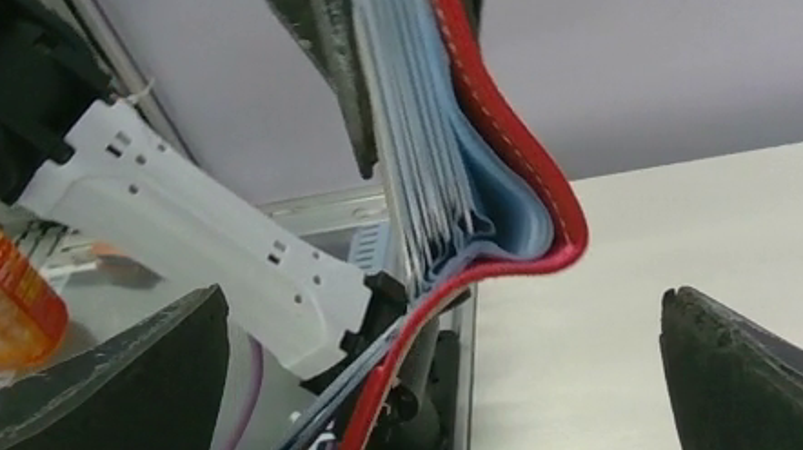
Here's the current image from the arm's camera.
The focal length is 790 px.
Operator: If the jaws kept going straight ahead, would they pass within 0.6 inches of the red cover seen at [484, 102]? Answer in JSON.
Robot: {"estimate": false}
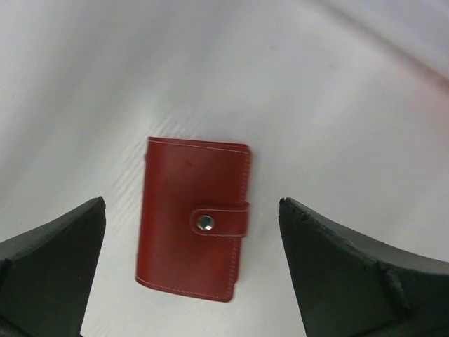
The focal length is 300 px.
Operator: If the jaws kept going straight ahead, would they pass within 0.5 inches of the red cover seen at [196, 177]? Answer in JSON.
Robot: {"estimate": false}
